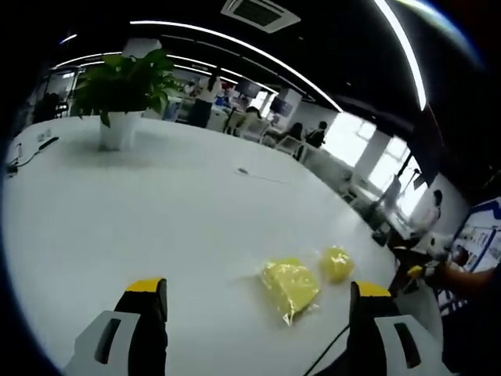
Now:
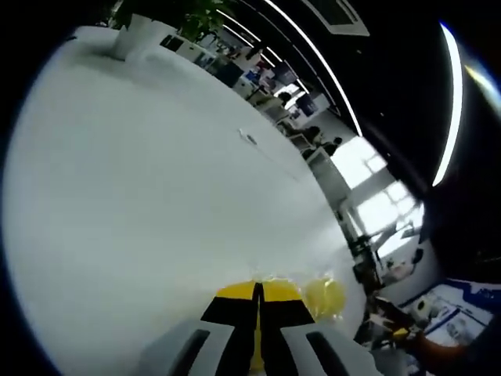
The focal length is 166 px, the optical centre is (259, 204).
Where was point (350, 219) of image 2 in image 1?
[363, 193]
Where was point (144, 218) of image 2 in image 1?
[200, 250]
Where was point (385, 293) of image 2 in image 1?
[425, 246]
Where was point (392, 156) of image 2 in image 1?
[377, 117]
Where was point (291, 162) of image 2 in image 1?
[285, 171]
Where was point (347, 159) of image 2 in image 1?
[339, 139]
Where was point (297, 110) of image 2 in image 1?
[274, 115]
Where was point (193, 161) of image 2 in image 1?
[212, 208]
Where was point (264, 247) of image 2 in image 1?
[278, 243]
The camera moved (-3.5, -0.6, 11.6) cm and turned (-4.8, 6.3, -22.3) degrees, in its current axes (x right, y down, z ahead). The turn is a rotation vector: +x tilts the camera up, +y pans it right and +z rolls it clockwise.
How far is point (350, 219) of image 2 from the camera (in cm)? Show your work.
In image 1: (363, 193)
Lens distortion: too large to triangulate
Estimated depth ≈ 201.8 cm
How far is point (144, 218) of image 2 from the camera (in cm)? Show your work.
In image 1: (200, 250)
Lens distortion: too large to triangulate
Estimated depth ≈ 12.0 cm
